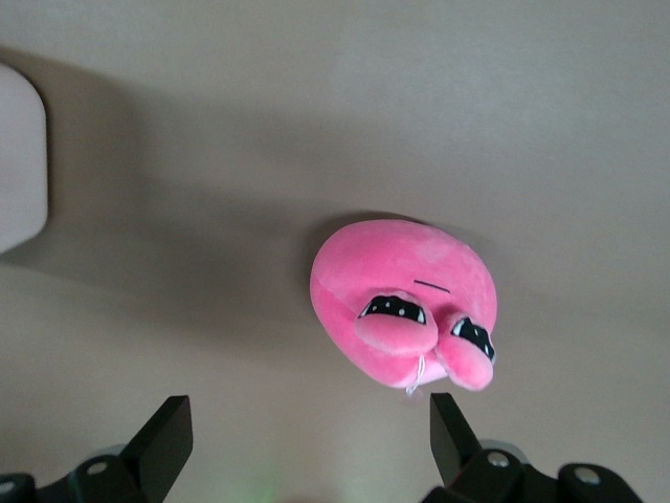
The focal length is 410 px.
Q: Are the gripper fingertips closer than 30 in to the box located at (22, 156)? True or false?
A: True.
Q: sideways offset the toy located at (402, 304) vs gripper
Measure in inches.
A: Right: 2.5 in.
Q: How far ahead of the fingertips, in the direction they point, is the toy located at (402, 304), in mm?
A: 156 mm.
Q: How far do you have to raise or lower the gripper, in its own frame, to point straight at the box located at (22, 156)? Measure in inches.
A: Up: 5.0 in.
